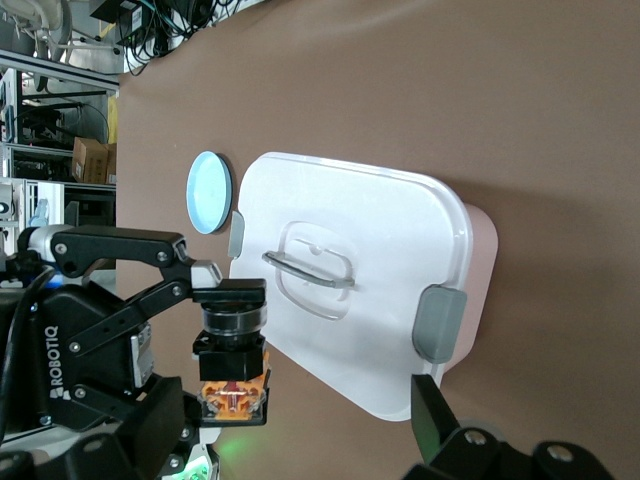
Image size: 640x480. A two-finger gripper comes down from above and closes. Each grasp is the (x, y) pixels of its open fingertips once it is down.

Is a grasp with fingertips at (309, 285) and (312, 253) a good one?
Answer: Yes

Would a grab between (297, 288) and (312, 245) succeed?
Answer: Yes

